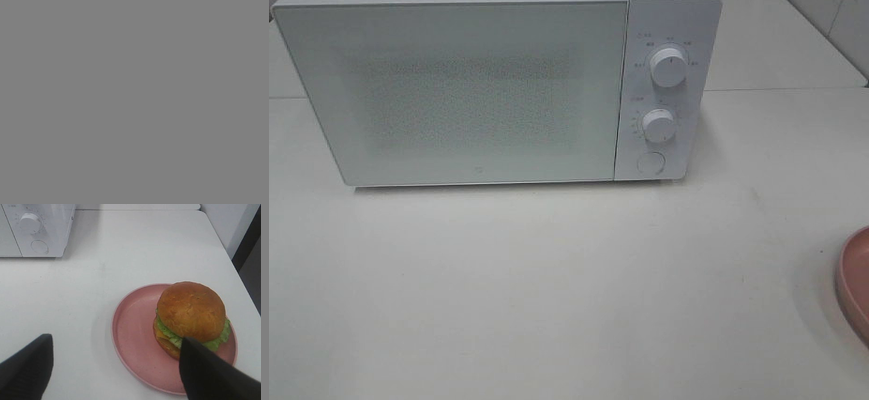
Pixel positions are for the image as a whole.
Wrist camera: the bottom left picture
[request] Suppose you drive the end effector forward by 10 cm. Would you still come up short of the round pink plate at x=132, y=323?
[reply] yes
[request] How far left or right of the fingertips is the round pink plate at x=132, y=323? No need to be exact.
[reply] right by 3 cm
